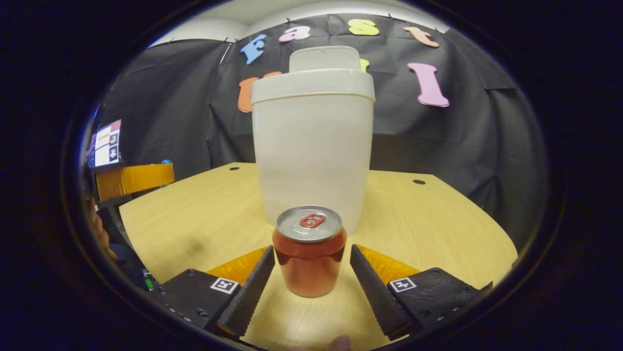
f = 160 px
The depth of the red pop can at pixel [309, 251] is 105 mm.
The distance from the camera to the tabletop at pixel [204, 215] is 302 mm.
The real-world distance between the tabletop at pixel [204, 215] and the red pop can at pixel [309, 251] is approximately 331 mm.
